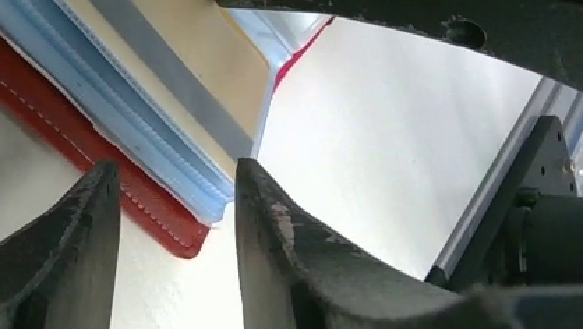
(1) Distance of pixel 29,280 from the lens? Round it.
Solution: 8cm.
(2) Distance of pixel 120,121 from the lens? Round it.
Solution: 15cm.
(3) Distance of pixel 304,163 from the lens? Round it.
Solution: 23cm.
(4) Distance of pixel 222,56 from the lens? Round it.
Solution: 18cm.
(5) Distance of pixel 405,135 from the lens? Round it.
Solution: 29cm.
